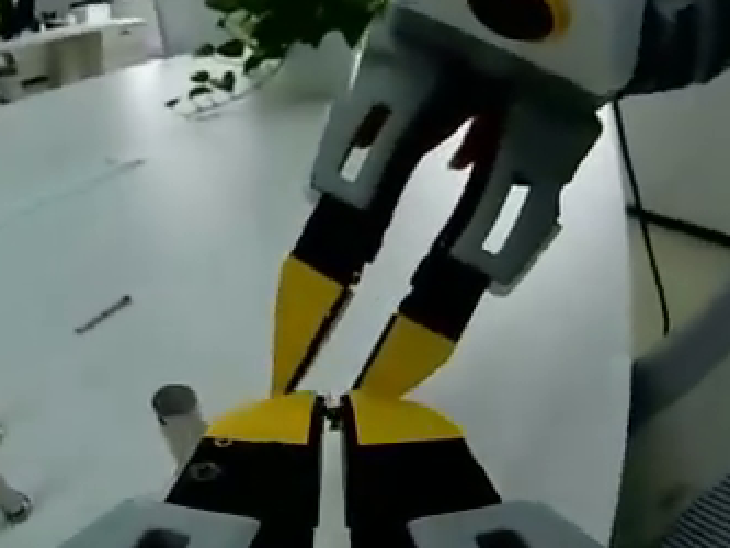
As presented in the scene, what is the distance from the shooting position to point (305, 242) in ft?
0.468

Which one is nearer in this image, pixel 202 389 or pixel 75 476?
pixel 75 476

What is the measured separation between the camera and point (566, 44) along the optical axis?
92 mm

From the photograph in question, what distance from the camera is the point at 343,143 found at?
142mm

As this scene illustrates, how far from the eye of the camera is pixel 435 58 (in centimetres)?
13.5

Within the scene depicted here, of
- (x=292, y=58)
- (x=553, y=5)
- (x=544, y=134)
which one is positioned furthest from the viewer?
(x=292, y=58)

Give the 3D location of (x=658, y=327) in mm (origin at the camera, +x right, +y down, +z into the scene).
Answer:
(1008, 227, 1370)

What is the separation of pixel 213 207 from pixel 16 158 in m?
0.367

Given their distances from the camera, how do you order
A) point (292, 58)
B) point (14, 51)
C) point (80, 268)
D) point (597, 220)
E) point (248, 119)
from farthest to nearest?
point (14, 51) > point (292, 58) > point (248, 119) > point (597, 220) > point (80, 268)

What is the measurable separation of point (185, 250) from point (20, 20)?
3556mm

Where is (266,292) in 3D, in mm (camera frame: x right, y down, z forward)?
(-74, 15, 346)

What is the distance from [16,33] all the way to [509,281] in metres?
3.785

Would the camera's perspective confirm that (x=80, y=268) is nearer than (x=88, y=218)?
Yes

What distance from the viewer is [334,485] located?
0.220m

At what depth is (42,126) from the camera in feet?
2.110

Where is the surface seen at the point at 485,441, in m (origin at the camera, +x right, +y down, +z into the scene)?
(0.069, 0.097, 0.248)

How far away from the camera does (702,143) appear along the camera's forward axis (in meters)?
1.741

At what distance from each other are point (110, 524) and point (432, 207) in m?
0.451

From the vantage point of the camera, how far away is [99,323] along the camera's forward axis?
29.5 cm

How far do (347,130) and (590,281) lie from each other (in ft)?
1.042

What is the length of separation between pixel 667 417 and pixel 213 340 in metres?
0.305

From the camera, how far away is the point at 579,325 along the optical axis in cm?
33.1

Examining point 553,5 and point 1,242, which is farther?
point 1,242
